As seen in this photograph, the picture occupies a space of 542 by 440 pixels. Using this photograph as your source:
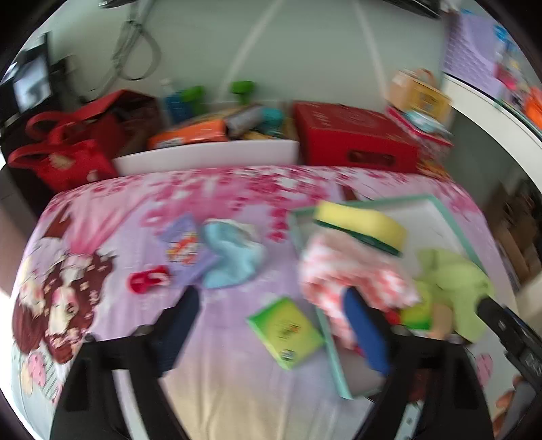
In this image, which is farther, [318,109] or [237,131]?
[318,109]

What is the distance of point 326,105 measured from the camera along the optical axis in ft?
1.76

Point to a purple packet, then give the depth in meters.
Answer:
[184, 248], 0.234 meters

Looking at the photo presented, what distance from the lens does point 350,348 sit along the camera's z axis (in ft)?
0.58

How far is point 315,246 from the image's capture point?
176 millimetres

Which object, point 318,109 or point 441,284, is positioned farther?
point 318,109

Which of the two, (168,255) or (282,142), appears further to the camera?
(282,142)

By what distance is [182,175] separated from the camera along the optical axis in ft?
1.18

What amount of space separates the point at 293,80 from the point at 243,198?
478 millimetres

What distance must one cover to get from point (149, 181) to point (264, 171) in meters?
0.23

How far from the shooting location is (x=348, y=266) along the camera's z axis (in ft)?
0.50

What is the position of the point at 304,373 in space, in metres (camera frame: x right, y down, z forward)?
(0.034, 0.139, 0.171)

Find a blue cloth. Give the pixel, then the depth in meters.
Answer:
[234, 255], 0.234 meters

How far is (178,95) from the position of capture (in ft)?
1.55

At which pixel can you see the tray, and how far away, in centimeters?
(334, 355), 16.0 centimeters

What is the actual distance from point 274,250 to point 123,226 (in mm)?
247

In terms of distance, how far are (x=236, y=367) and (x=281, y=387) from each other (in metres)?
0.05

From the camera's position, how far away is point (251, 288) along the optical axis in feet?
0.76

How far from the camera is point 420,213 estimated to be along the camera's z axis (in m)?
0.31

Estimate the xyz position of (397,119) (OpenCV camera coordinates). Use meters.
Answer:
(0.416, -0.371, 0.514)
